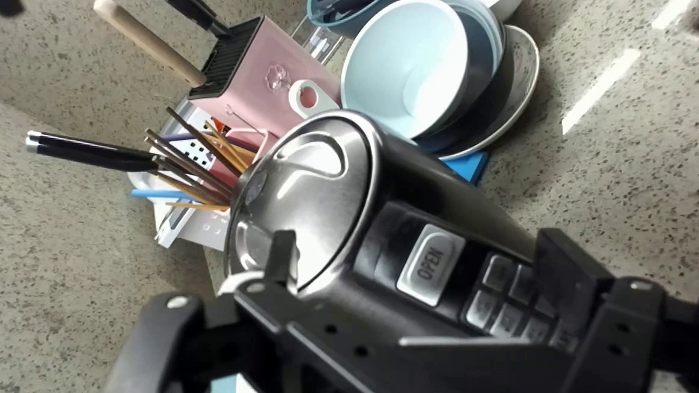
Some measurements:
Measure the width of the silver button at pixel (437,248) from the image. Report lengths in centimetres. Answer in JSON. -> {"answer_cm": 1.7}
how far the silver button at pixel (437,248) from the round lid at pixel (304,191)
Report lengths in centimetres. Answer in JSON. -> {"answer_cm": 7.6}
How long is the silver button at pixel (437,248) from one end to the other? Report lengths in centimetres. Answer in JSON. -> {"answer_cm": 2.9}
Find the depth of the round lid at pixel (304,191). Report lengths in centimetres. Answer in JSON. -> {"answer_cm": 21.8}
